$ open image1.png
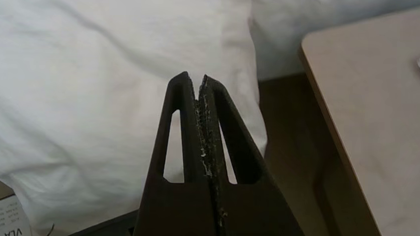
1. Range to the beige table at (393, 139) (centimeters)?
The camera is 37.4 cm from the beige table at (393, 139).
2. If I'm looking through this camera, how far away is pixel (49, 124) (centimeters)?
34.1 cm.
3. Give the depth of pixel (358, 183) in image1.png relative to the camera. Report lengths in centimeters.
Maybe 36.3 cm.
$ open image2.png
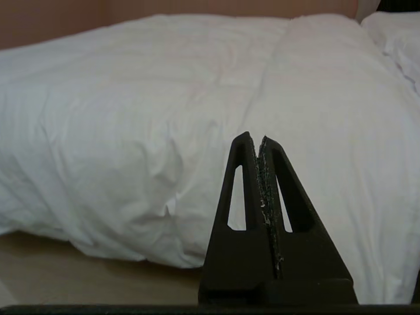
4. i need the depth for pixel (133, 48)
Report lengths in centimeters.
Approximately 123.0 cm.
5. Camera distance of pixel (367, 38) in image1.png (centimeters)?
Roughly 41.4 cm from the viewpoint.
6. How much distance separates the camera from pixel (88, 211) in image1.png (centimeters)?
41.2 cm, roughly.
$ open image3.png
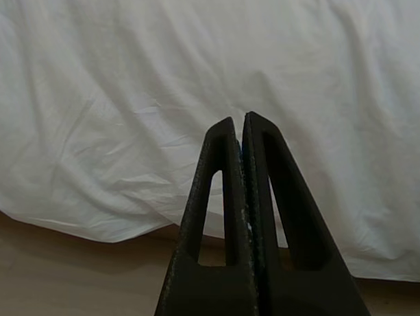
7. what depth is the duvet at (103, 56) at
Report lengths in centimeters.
Maybe 54.3 cm.
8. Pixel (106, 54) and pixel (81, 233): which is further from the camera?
It's pixel (81, 233).
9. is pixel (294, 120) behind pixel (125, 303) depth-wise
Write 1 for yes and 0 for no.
0
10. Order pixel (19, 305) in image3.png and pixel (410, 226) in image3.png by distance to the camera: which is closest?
Going with pixel (410, 226) in image3.png.
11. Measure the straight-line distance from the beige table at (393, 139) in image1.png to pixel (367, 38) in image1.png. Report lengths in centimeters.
They're about 12.8 cm apart.
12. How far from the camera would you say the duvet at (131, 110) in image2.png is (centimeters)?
It's 70.8 cm away.
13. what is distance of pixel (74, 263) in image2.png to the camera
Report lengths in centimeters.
Roughly 104.7 cm from the viewpoint.
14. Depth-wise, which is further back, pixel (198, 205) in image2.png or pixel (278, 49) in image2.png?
Pixel (278, 49) in image2.png, it's more distant.
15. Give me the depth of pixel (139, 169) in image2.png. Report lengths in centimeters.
Depth: 64.8 cm.
